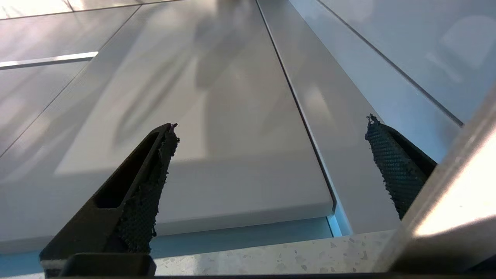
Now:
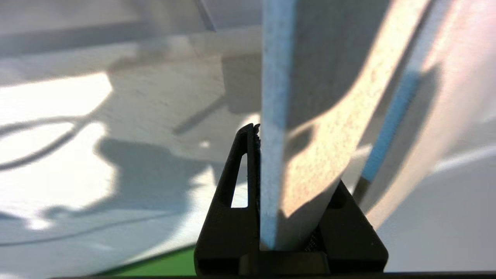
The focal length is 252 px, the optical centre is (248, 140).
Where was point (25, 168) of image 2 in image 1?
out of view
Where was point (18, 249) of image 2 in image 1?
out of view
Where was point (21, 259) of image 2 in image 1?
out of view
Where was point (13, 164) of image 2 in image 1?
out of view
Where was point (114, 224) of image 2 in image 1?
out of view
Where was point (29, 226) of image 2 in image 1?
out of view
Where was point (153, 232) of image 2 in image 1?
out of view
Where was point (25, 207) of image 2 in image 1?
out of view
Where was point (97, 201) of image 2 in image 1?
out of view
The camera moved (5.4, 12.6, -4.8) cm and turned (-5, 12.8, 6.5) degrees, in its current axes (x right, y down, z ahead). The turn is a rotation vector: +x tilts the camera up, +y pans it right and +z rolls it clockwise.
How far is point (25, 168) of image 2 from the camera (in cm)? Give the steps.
Same point in image 1: out of view, so can't triangulate
Estimated depth ≈ 18.8 cm
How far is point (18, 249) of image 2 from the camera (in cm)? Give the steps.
Same point in image 1: out of view, so can't triangulate
Estimated depth ≈ 25.0 cm
